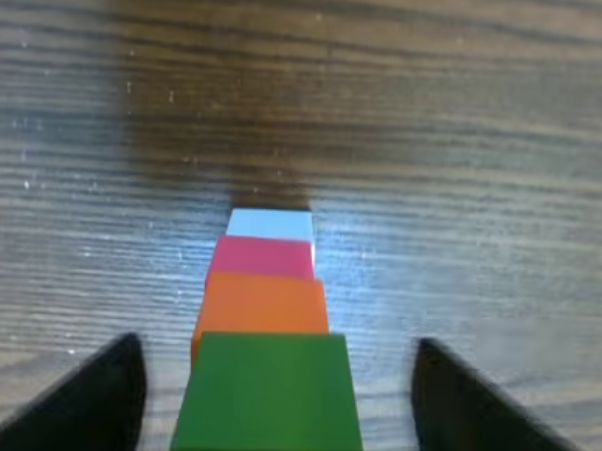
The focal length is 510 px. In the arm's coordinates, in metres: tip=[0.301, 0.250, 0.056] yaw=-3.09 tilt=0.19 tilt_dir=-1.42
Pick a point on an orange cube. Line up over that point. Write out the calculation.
Orange cube: at (266, 304)
Spot straight below the gripper: (283, 233)
Gap right in the picture ≈ -0.003 m
Gap up in the picture ≈ 0.009 m, after correcting for the viewing angle (in raw pixels, the point is below the landing spot)
Picture right, in the arm's axes = (cos(yaw), sin(yaw)) = (cos(-3.09), sin(-3.09)) = (-0.999, -0.052)
Picture up, in the arm's axes = (-sin(yaw), cos(yaw)) = (0.052, -0.999)
Move = gap right * picture right + gap up * picture up = -0.003 * (-0.999, -0.052) + 0.009 * (0.052, -0.999) = (0.003, -0.009) m
Goal = tip + move = (0.301, 0.250) + (0.003, -0.009) = (0.304, 0.241) m
Distance to move = sqrt(0.003^2 + (-0.009)^2) = 0.009 m
Lined up before moving (within 0.02 m)? 0.009 < 0.02, so yes
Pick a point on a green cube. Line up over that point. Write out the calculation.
Green cube: at (266, 394)
Spot straight below the gripper: (283, 233)
Gap right in the picture ≈ 0.000 m
Gap up in the picture ≈ 0.010 m, after correcting for the viewing angle (in raw pixels, the point is below the landing spot)
Picture right, in the arm's axes = (cos(yaw), sin(yaw)) = (cos(-3.09), sin(-3.09)) = (-0.999, -0.052)
Picture up, in the arm's axes = (-sin(yaw), cos(yaw)) = (0.052, -0.999)
Move = gap right * picture right + gap up * picture up = 0.000 * (-0.999, -0.052) + 0.010 * (0.052, -0.999) = (0.001, -0.010) m
Goal = tip + move = (0.301, 0.250) + (0.001, -0.010) = (0.302, 0.240) m
Distance to move = sqrt(0.001^2 + (-0.010)^2) = 0.010 m
Lined up before moving (within 0.02 m)? 0.010 < 0.02, so yes
